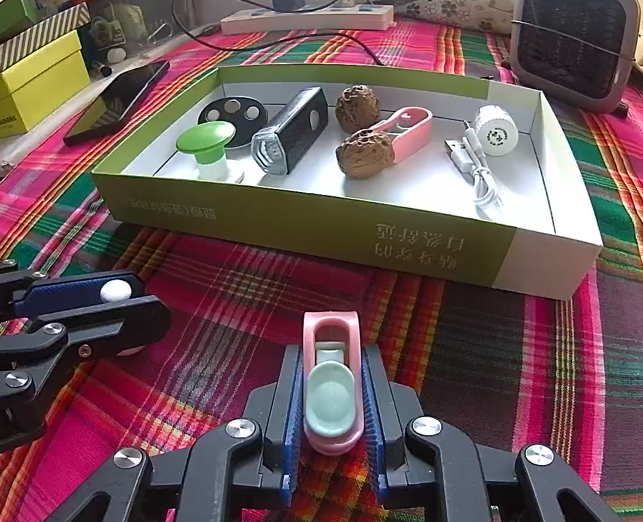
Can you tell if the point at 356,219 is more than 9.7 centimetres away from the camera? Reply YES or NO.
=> YES.
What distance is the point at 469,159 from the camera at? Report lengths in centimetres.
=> Estimated at 19.0 centimetres.
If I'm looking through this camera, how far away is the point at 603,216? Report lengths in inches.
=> 6.5 inches or so.
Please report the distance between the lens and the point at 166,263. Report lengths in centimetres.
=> About 17.0 centimetres from the camera.
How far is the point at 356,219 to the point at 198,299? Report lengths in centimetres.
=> ~7.6 centimetres
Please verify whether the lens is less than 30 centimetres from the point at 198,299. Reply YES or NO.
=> YES.
